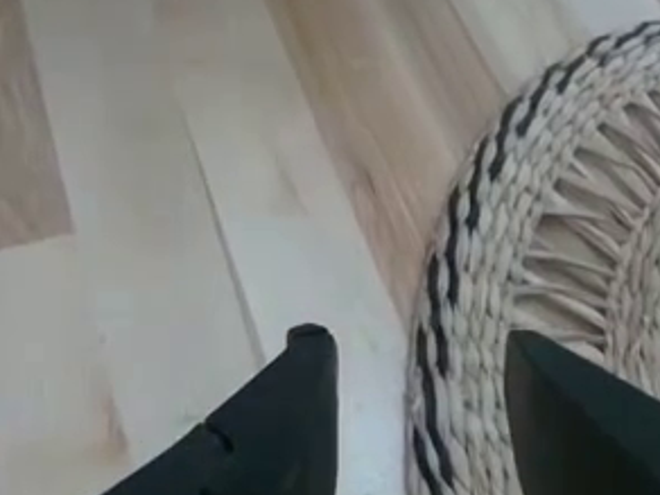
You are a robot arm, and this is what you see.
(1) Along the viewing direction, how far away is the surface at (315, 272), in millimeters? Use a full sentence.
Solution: The z-distance from the camera to the surface at (315, 272) is 234 millimeters.
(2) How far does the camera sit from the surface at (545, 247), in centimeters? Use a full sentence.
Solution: The camera sees the surface at (545, 247) at a depth of 24.6 centimeters.
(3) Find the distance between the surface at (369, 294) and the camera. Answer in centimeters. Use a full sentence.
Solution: The surface at (369, 294) is at a depth of 23.3 centimeters.
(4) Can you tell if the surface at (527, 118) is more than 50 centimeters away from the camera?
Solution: No
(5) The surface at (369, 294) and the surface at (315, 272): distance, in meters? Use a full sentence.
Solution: The direct distance between the surface at (369, 294) and the surface at (315, 272) works out to 0.019 meters.
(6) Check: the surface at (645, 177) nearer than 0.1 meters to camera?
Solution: No
